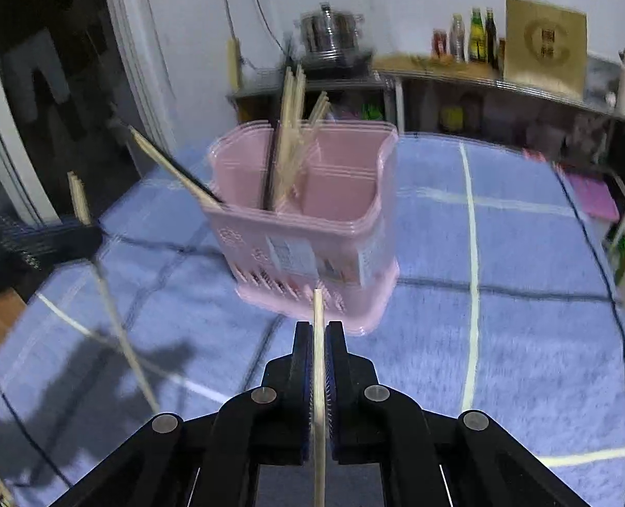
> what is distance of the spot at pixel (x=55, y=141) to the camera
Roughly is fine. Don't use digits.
Two hundred eighteen centimetres.
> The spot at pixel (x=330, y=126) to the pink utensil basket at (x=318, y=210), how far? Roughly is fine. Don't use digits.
Seven centimetres.
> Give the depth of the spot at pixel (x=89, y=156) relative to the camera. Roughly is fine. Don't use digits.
Two hundred sixty-three centimetres.
